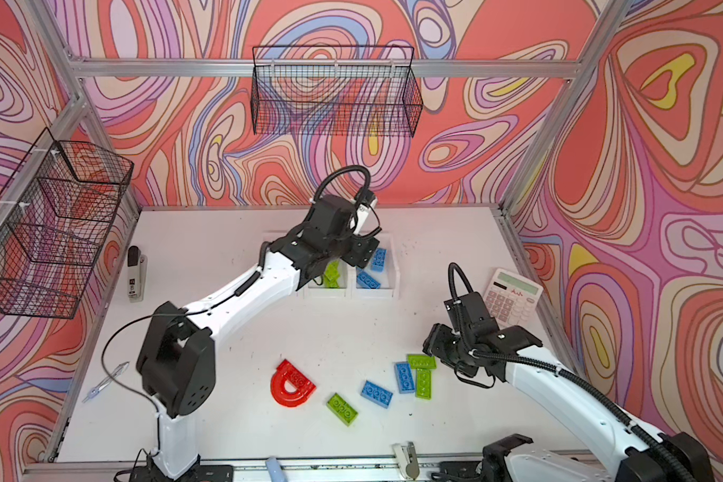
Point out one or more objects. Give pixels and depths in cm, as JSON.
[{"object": "beige clip on rail", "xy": [408, 465], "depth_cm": 75.2}, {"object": "white black remote device", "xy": [137, 263], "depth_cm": 104.3}, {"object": "red arch lego piece", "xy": [289, 388], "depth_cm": 86.4}]
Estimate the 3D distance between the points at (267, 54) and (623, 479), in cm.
97.2
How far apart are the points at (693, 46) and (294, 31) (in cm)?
74.7
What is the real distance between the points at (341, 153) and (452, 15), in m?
0.43
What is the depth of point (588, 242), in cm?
91.8
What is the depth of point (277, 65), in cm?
90.1
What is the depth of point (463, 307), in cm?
67.3
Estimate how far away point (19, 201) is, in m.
0.72
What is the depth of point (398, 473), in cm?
77.3
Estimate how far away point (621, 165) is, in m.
0.83
